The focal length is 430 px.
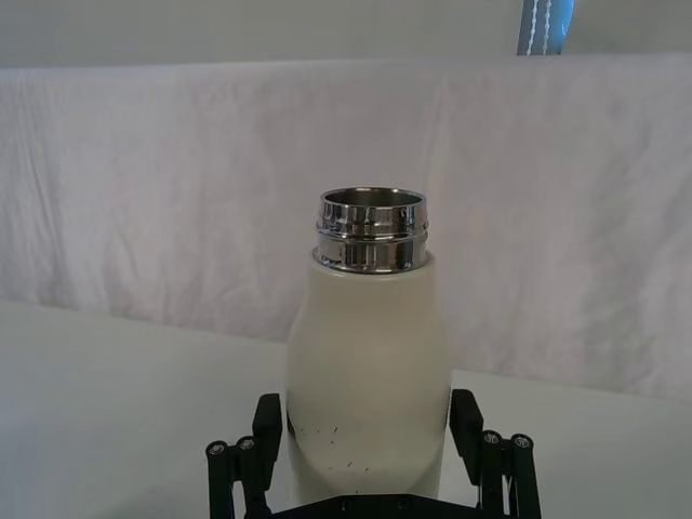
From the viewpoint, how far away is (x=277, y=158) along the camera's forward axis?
0.496m

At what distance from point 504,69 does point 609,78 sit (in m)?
0.093

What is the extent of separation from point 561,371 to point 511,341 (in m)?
0.066

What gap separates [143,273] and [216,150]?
0.220 m

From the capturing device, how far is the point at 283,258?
1.757 ft

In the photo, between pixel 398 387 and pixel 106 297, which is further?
pixel 106 297

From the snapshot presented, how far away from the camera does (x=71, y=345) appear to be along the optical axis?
1.609 feet

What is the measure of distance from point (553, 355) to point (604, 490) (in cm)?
19.5

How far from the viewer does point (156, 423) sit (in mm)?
367

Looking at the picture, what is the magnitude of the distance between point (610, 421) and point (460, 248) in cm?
21.4

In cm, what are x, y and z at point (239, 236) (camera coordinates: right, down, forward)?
(-14.0, -3.8, 54.3)

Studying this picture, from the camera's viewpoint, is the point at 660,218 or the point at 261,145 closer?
the point at 660,218

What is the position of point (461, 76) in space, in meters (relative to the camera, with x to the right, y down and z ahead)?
(0.110, -0.187, 0.417)

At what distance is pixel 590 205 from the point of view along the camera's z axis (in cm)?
42.2

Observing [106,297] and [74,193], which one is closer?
[74,193]

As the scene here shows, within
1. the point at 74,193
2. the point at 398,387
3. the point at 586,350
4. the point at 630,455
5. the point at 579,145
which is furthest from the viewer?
the point at 74,193

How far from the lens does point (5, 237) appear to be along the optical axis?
0.655m

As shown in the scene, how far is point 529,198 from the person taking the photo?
434 millimetres

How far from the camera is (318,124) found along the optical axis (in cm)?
47.1

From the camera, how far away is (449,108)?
42.9cm

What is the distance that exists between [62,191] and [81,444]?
40.7cm

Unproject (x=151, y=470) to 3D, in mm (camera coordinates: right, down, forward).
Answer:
(-149, 154, 318)

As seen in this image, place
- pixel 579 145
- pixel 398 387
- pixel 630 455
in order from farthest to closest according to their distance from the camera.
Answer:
1. pixel 579 145
2. pixel 630 455
3. pixel 398 387
